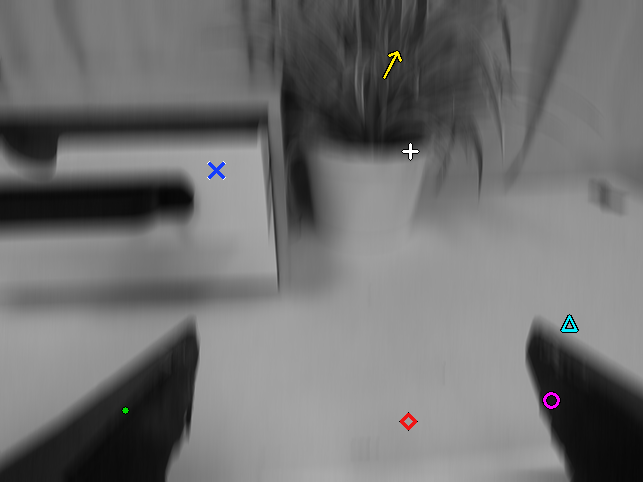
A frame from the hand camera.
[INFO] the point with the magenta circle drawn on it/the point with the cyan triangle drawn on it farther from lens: the point with the cyan triangle drawn on it
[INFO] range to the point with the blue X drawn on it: 28.8 cm
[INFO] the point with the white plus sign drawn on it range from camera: 46.3 cm
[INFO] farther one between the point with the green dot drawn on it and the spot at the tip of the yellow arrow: the spot at the tip of the yellow arrow
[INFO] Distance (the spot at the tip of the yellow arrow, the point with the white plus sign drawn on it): 10.6 cm
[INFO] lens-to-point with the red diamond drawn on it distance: 30.9 cm
